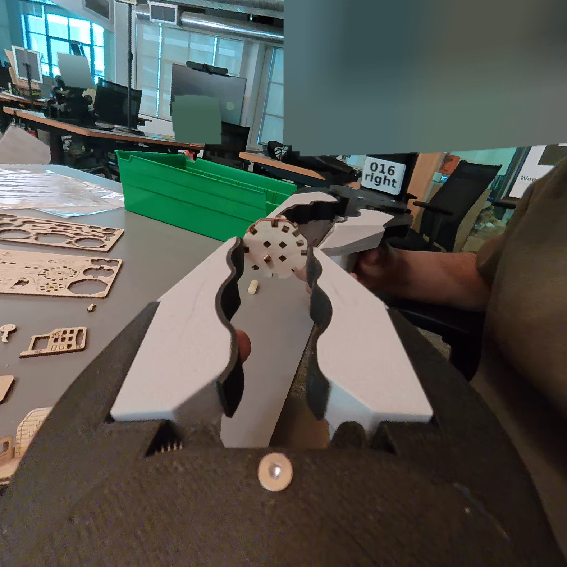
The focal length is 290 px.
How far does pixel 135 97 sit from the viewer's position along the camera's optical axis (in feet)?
9.22

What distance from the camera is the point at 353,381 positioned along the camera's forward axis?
71mm

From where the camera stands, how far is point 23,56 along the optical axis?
3007 millimetres

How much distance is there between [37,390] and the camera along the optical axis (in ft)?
0.61

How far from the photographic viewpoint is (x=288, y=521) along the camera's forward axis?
46mm

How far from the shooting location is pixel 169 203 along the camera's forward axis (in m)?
0.50

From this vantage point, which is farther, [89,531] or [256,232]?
[256,232]

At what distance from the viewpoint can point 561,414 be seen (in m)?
0.16

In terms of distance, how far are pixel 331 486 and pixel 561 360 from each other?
0.603 feet

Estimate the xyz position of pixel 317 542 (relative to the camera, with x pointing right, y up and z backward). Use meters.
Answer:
(0.005, -0.038, -0.044)

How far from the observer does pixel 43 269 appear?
0.982 ft

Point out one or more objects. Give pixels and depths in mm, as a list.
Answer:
- grey table (144, 258): 381 mm
- green bin (196, 195): 473 mm

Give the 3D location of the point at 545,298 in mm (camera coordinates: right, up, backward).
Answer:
(169, -9, -190)

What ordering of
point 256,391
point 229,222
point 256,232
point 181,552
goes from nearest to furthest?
point 181,552 < point 256,232 < point 256,391 < point 229,222

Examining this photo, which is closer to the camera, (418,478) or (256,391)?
(418,478)

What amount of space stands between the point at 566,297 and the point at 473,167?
7.007ft

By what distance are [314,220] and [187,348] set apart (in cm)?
18.0

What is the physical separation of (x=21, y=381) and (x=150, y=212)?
0.39 meters
